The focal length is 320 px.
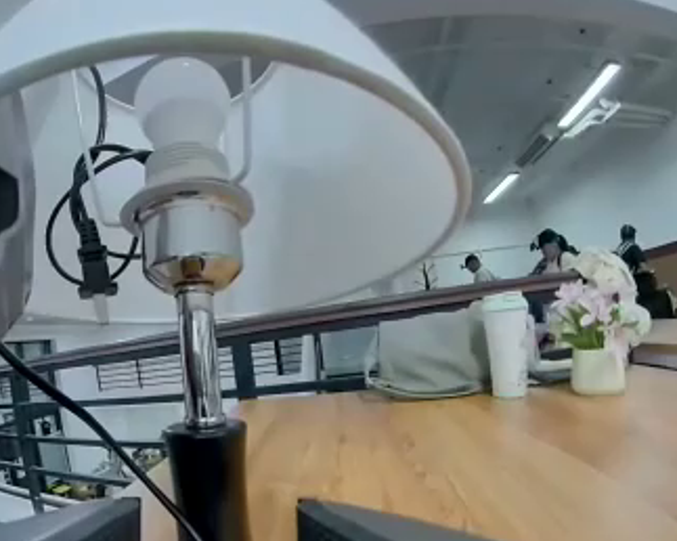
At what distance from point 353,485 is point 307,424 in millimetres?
250

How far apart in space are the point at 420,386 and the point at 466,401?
0.312 ft

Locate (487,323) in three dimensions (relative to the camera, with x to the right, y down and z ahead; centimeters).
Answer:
(28.7, 9.1, 62.5)

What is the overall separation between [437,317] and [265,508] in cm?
55.4

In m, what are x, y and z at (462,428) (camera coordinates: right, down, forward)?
(0.193, 0.217, 0.446)

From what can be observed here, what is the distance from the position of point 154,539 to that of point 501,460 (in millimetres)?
376

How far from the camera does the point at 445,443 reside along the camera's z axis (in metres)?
0.400

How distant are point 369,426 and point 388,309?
0.356m

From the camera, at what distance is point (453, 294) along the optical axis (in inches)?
31.43

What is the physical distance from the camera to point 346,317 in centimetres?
82.3

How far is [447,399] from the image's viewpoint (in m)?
0.616

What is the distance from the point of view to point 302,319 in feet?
2.741

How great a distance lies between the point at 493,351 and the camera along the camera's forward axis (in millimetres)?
610

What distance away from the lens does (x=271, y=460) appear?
0.373m

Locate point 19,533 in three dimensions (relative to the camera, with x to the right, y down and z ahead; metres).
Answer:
(-0.071, 0.062, 0.032)

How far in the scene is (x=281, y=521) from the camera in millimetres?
230

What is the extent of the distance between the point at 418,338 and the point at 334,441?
0.319 m

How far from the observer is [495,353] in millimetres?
605
